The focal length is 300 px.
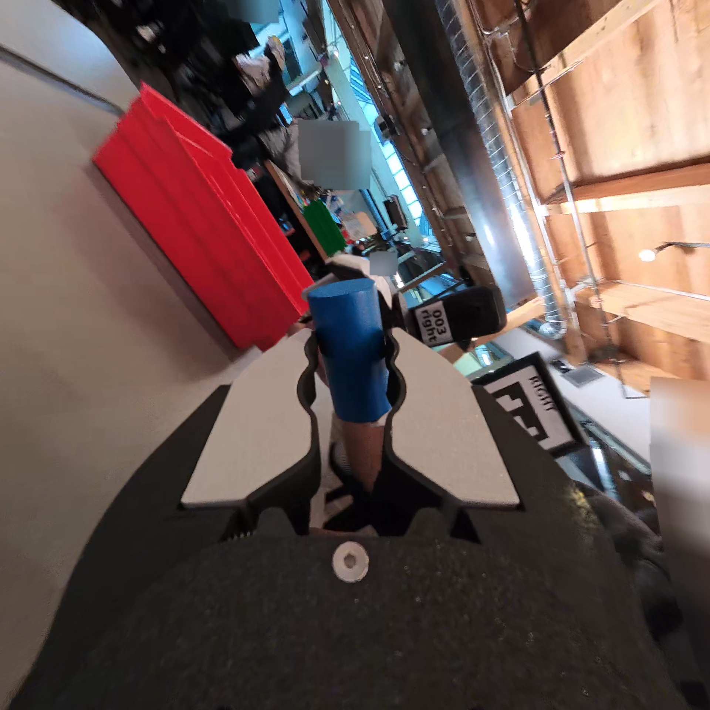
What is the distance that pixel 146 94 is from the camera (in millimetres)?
306

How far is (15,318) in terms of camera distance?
7.41 inches

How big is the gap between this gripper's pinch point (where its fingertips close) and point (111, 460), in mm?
185

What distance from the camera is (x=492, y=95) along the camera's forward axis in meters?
3.00

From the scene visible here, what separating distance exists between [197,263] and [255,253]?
0.248ft

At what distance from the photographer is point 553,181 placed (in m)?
3.63

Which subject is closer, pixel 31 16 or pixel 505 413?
pixel 505 413

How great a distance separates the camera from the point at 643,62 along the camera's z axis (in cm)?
229.3

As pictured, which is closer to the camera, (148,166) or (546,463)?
(546,463)

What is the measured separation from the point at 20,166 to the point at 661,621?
0.70 metres

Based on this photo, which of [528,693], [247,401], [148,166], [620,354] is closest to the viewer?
[528,693]

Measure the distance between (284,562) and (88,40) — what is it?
0.80 m

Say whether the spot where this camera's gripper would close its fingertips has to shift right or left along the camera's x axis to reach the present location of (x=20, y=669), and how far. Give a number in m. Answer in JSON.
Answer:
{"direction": "left", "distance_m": 0.138}

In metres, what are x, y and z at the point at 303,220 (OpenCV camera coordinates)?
(-0.278, -0.724, 1.608)

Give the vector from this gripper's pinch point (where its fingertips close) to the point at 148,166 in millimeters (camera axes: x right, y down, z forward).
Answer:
(-223, -195, 181)

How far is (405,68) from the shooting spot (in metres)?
4.96

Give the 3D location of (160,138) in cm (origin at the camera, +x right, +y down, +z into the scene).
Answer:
(-20.4, -22.7, 31.2)

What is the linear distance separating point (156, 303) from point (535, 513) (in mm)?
358

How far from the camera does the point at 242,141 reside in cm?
196.6

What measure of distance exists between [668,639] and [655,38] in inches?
145.14

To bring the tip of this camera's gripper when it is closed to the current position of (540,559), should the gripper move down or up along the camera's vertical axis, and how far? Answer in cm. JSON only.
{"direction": "down", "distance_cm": 4.6}

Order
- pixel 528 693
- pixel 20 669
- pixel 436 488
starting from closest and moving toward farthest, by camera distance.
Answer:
pixel 528 693 < pixel 436 488 < pixel 20 669

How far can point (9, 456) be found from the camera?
154 millimetres

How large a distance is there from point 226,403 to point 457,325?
0.23 metres

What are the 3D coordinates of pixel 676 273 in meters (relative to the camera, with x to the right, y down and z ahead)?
(3.176, -0.810, 2.946)

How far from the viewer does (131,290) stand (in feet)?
0.94
